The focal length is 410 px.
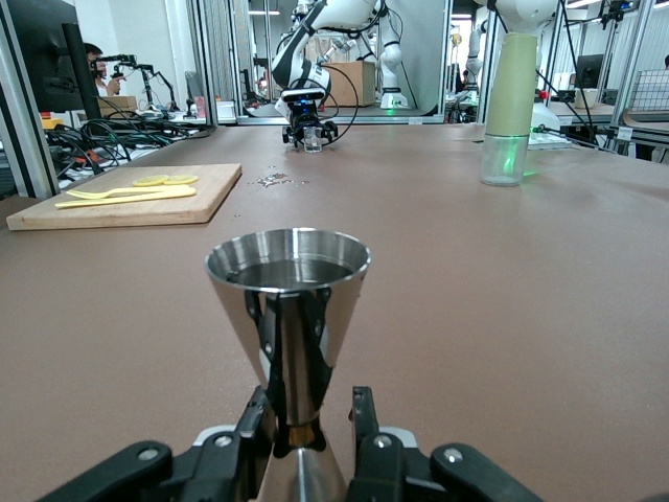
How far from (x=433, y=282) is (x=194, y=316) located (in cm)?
20.0

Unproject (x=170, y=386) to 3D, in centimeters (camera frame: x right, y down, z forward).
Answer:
(-9.7, 7.6, 23.4)

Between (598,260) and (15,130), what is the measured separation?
29.43 inches

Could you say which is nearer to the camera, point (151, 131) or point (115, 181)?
point (115, 181)

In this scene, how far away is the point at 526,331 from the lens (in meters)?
0.28

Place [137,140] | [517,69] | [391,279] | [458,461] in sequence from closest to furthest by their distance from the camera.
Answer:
[458,461]
[391,279]
[517,69]
[137,140]

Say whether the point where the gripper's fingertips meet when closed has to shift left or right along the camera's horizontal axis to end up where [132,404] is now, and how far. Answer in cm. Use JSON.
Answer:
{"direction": "left", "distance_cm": 10.3}

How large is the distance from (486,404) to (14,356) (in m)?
0.30

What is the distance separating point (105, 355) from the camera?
263mm

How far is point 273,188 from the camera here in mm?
685

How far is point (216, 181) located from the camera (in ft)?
2.17

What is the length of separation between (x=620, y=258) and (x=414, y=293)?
22.7cm

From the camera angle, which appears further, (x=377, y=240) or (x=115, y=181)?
(x=115, y=181)

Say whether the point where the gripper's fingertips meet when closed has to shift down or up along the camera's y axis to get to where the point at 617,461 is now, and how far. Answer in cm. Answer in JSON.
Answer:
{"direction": "down", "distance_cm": 3.2}

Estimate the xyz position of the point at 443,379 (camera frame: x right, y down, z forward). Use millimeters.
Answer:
(62, 73, 238)

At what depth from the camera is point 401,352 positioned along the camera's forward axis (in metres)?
0.26

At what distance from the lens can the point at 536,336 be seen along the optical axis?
0.28 metres

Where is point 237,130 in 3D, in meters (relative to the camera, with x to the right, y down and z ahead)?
(-0.410, -0.511, 1.651)

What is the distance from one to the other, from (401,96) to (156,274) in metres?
2.88

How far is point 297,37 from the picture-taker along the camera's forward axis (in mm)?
1305

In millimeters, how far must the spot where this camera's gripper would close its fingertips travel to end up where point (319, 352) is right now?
63

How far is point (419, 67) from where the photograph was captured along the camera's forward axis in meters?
2.81

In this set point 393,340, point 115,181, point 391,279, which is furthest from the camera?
point 115,181

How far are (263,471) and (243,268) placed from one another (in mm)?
72

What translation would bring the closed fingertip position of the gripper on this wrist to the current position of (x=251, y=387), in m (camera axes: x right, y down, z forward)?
(-0.040, 0.014, 0.068)

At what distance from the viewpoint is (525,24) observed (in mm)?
961

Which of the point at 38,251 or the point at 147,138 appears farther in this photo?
the point at 147,138
